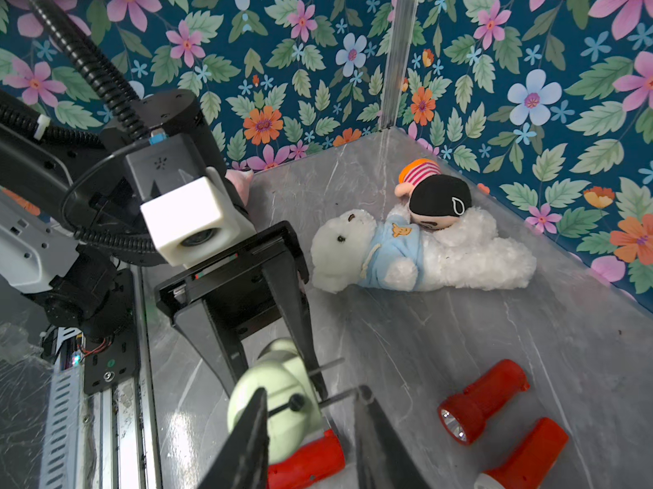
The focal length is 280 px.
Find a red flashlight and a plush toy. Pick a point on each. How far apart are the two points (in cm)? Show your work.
Red flashlight: at (470, 407), depth ≈ 33.1 cm
Plush toy: at (395, 256), depth ≈ 39.9 cm
Difference in the image plane ≈ 17.7 cm
Depth difference = 39.9 − 33.1 = 6.8 cm
Total distance = √(difference in the image plane² + depth difference²) = √(17.7² + 6.8²) = 19.0 cm
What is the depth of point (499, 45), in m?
0.52
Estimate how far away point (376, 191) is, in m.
0.64
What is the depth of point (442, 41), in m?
0.62
